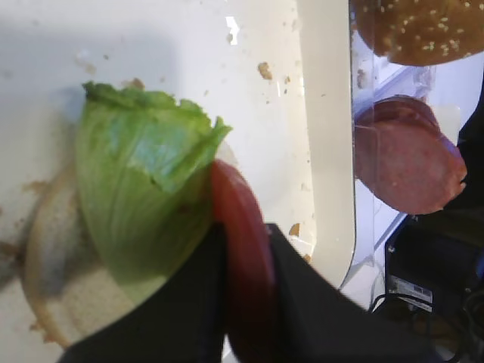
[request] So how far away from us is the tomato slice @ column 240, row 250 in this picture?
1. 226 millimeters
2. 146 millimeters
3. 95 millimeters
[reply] 3
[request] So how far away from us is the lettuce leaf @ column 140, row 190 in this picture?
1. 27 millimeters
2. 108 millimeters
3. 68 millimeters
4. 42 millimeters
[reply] 2
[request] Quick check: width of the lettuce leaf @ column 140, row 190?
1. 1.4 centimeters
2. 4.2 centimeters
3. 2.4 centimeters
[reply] 2
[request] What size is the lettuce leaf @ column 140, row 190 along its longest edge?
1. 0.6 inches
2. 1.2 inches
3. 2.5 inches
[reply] 3
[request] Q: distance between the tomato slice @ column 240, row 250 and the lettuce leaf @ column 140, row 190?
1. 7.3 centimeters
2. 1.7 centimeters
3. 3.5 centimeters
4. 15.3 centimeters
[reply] 3
